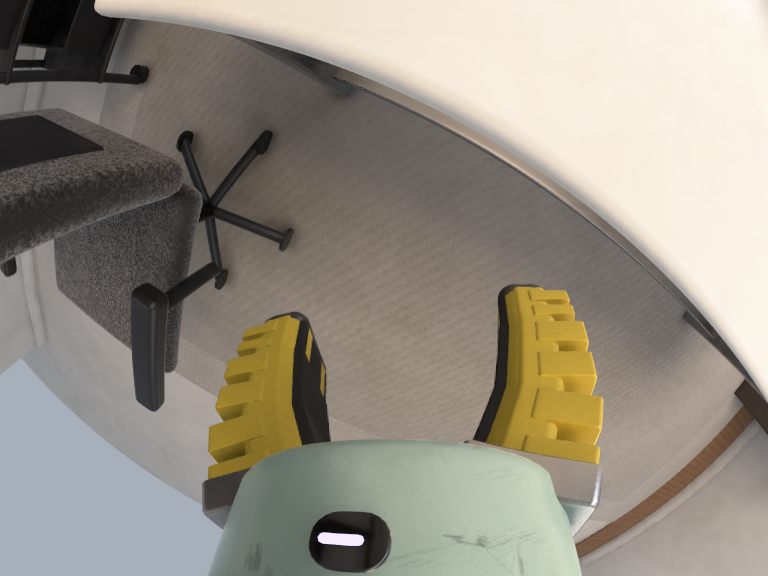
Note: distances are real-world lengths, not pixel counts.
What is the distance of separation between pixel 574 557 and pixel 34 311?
106.87 inches

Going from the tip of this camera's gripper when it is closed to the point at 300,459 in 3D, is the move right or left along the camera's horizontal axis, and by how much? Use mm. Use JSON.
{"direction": "left", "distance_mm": 20}

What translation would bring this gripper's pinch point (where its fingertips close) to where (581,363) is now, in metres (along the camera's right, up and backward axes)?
(0.040, 0.003, 0.048)

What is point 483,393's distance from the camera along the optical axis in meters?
1.12

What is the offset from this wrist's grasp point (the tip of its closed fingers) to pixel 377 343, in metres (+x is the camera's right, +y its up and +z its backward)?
(-0.029, -0.162, -0.960)

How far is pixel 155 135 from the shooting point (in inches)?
33.63

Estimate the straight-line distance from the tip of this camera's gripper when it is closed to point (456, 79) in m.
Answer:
0.14

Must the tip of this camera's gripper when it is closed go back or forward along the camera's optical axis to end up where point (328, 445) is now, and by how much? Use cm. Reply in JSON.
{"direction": "back", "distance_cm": 7.2}

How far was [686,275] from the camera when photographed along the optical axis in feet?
0.54

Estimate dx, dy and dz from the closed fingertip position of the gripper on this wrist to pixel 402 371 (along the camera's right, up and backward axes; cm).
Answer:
(5.7, -26.8, -99.6)

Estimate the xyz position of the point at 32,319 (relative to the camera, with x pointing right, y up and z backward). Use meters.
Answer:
(-2.392, -0.214, -1.298)

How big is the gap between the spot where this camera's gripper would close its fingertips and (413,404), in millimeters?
1138

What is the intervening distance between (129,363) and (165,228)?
4.772 feet

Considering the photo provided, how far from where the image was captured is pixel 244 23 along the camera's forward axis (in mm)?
137

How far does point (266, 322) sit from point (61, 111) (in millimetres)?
669

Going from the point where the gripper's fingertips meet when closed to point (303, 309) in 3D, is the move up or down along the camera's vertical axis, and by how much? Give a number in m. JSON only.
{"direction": "down", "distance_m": 0.049}

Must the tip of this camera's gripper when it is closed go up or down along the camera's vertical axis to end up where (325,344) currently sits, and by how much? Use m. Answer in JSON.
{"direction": "down", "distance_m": 0.172}

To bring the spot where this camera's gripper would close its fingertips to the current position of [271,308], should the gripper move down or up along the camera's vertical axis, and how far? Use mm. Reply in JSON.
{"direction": "down", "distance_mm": 48}

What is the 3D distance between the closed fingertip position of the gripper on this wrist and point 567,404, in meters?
0.07

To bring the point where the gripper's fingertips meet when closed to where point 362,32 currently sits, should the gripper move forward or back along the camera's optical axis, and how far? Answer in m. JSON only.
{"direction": "forward", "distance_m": 0.020}
